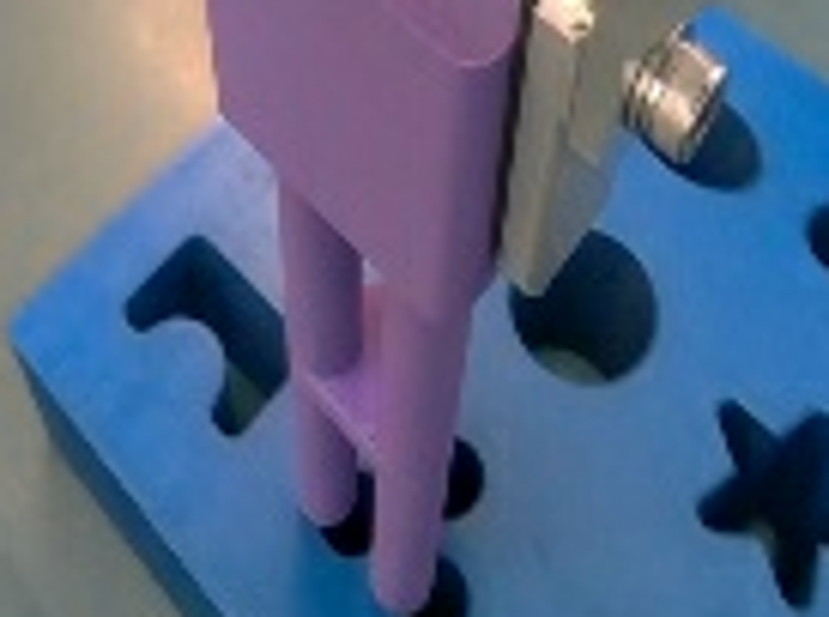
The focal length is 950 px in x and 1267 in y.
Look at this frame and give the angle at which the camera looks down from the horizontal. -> 55°
